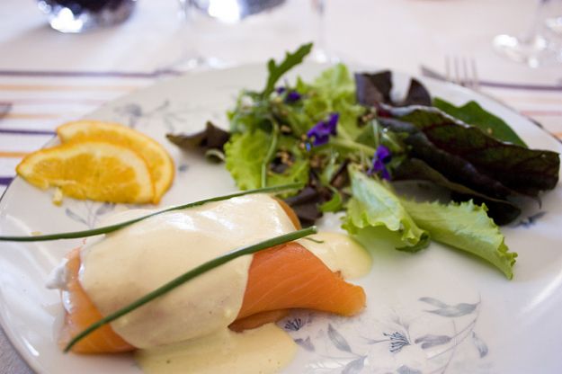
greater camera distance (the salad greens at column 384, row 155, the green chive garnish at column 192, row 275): the salad greens
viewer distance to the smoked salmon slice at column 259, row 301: 30 cm
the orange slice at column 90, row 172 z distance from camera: 36 cm
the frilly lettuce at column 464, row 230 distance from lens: 33 cm
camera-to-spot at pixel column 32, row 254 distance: 32 cm
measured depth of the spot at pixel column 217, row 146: 40 cm
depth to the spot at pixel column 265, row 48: 52 cm
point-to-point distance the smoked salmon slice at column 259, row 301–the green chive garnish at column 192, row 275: 3 cm
